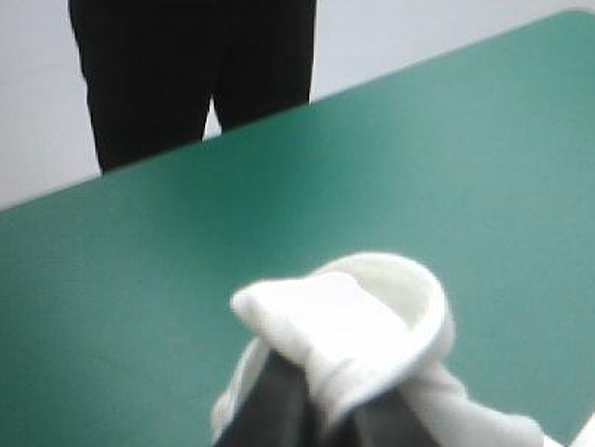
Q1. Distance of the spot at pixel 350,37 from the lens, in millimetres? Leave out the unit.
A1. 2484

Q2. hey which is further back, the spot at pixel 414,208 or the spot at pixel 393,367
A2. spot at pixel 414,208

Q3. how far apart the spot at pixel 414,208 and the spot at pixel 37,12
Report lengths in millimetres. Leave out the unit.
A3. 2480

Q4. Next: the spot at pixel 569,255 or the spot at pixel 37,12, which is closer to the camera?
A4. spot at pixel 569,255

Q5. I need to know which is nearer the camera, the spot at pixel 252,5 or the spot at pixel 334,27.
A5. spot at pixel 252,5

